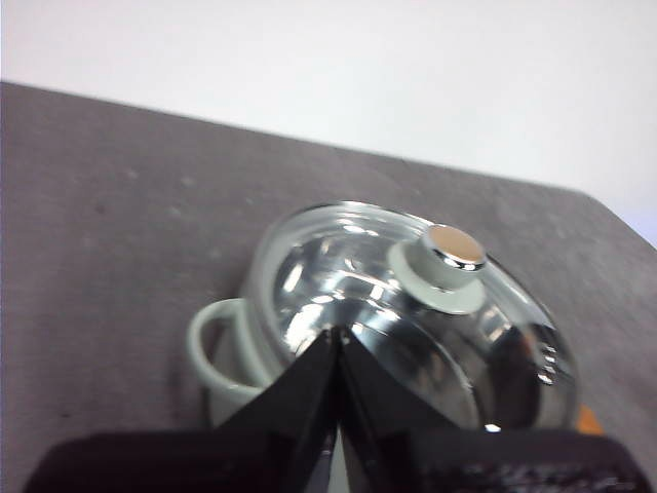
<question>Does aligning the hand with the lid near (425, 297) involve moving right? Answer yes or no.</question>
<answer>Yes</answer>
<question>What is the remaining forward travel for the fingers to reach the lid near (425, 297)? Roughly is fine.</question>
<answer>14 centimetres</answer>
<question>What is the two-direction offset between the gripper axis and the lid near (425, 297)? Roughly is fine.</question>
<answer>Right 6 centimetres; down 6 centimetres</answer>
